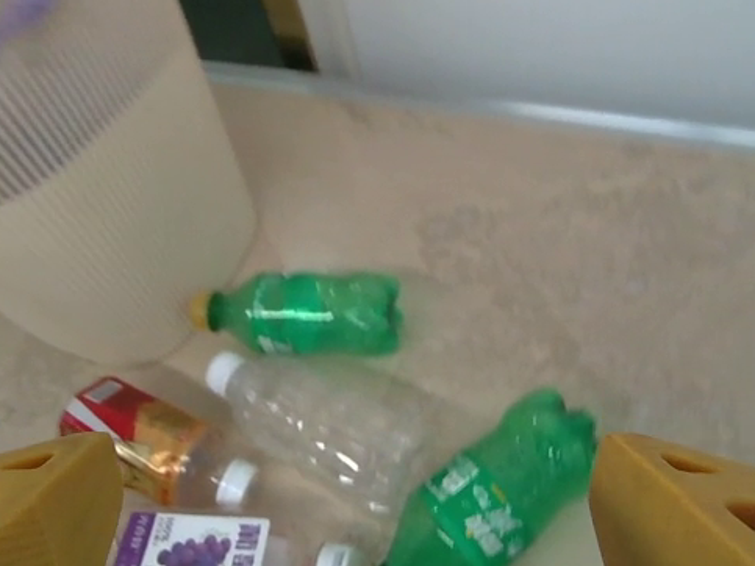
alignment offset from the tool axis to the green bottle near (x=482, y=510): 0.06 m to the right, 0.19 m down
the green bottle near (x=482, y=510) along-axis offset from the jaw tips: 0.15 m
